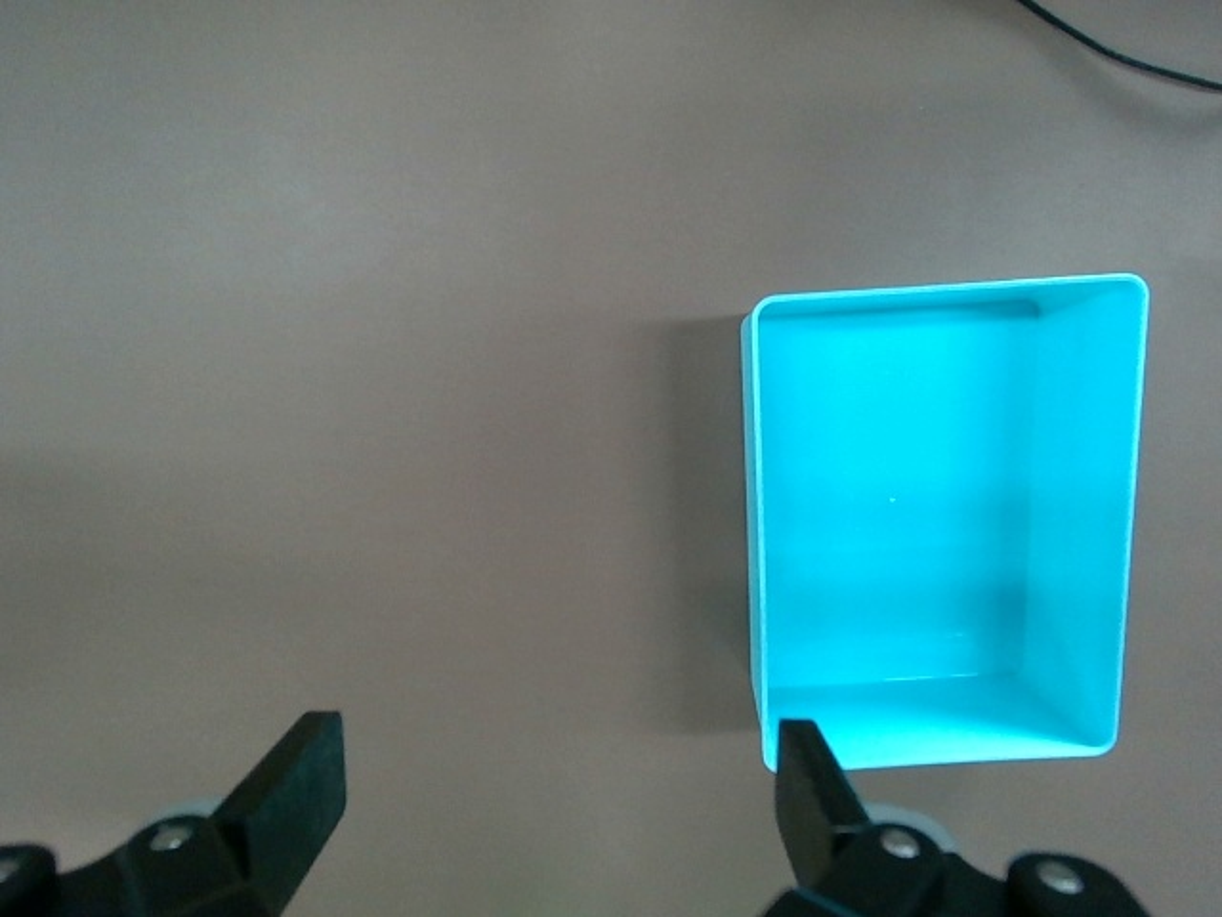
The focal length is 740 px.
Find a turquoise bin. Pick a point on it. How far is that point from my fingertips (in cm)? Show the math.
Where the fingertips would meet: at (566, 730), depth ≈ 16.4 cm
Turquoise bin: at (944, 430), depth ≈ 56.2 cm
Forward = object depth − fingertip depth = 56.2 − 16.4 = 39.8 cm
Right of the fingertips ≈ 26.2 cm
Down from the fingertips ≈ -8.3 cm
Straight-line distance = √(forward² + right² + down²) = √(39.8² + 26.2² + (-8.3)²) = 48.4 cm
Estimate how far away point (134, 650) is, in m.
0.60
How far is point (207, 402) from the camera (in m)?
0.56
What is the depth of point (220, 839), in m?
0.11
